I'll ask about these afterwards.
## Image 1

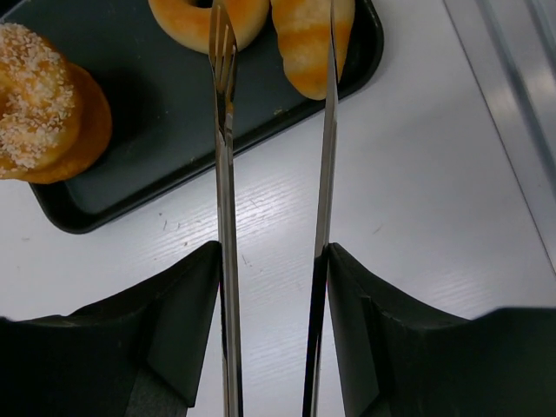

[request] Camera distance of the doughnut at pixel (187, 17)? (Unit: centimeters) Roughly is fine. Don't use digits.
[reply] Twenty-six centimetres.
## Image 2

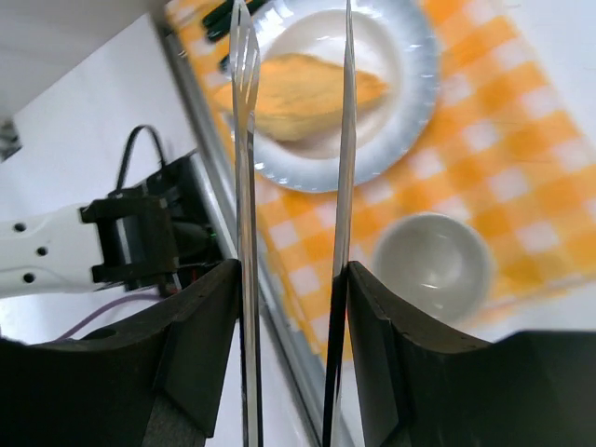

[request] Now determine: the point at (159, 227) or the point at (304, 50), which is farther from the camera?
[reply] The point at (304, 50).
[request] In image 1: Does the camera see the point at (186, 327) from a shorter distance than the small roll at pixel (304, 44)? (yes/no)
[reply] Yes.
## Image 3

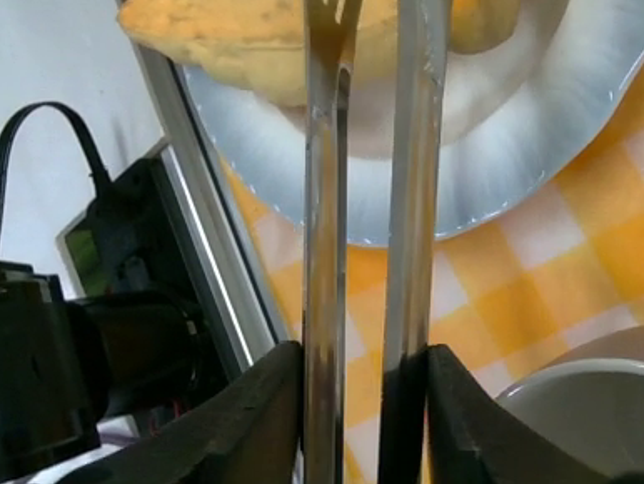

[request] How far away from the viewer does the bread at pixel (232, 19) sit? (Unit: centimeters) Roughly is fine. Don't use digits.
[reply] Twenty-four centimetres.
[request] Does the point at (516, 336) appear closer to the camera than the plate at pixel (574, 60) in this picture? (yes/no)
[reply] No.
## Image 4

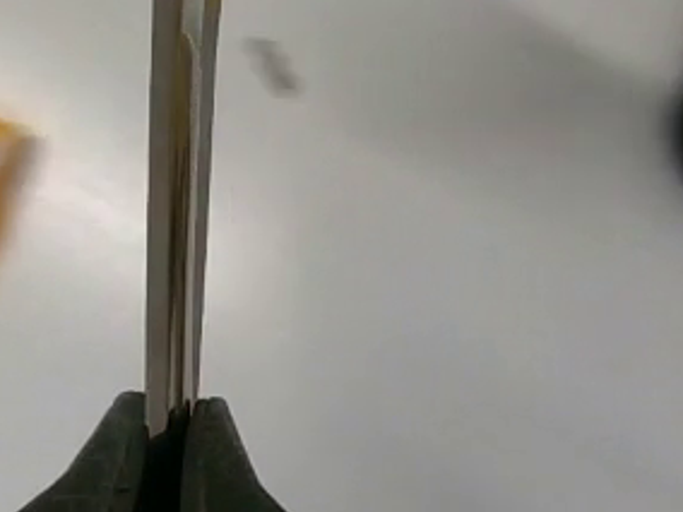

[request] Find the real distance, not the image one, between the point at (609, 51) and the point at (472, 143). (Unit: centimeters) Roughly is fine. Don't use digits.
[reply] Seven centimetres.
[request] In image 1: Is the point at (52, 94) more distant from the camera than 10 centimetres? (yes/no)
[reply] Yes.
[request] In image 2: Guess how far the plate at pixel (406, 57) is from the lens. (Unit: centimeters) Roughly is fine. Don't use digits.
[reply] Thirty-three centimetres.
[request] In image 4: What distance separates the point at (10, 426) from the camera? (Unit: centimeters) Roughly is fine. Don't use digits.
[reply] Forty-three centimetres.
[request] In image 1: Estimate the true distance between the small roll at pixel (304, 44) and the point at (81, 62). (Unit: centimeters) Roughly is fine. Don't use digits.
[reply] Twenty-two centimetres.
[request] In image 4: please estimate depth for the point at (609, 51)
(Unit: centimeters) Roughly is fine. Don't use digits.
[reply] Forty-five centimetres.
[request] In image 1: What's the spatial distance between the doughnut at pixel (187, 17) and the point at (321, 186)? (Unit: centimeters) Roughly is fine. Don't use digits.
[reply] Seventeen centimetres.
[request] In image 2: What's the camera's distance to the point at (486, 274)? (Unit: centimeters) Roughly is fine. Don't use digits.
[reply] Twenty-five centimetres.
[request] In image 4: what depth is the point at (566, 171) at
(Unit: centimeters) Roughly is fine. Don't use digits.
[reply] Forty-five centimetres.
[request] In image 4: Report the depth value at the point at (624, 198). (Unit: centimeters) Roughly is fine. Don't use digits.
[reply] Forty-five centimetres.
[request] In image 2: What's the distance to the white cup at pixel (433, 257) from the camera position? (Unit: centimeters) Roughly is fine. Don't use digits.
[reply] Thirty-one centimetres.
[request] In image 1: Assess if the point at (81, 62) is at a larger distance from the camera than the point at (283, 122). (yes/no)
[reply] Yes.
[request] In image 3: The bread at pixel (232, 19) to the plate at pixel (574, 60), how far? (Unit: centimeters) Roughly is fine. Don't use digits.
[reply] Twelve centimetres.
